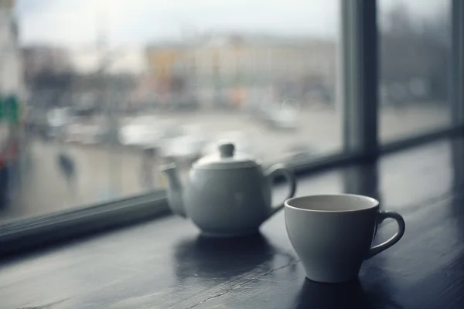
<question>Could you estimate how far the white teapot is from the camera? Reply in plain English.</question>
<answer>It's roughly 120.7 centimeters from the lens.</answer>
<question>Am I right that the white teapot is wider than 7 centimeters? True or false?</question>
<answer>True.</answer>
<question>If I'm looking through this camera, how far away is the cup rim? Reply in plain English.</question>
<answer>Its depth is about 108.9 centimeters.</answer>
